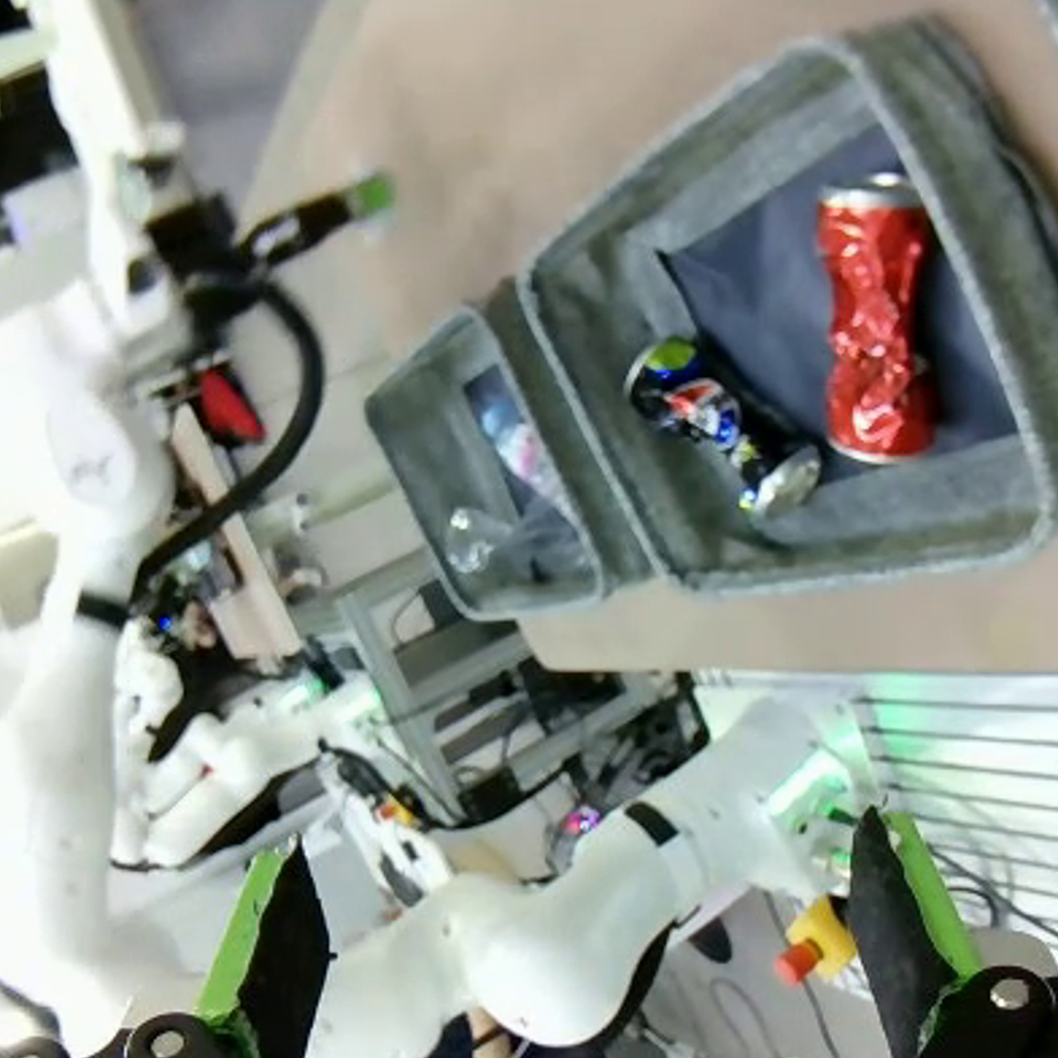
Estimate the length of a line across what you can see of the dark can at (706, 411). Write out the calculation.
Physical size ≈ 12.0 cm
Edges: (644, 355), (803, 500)
Apparent size = √((803 - 644)² + (500 - 355)²) = 215 px
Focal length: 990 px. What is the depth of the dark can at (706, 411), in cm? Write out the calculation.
Depth = focal length · physical size / apparent size = 990 · 12.0 / 215 = 55.3 cm
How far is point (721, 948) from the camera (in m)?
3.42
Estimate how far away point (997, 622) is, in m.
0.48
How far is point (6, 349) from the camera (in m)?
0.57
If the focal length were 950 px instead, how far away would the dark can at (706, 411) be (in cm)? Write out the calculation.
Depth = focal length · physical size / apparent size = 950 · 12.0 / 215 = 53.0 cm
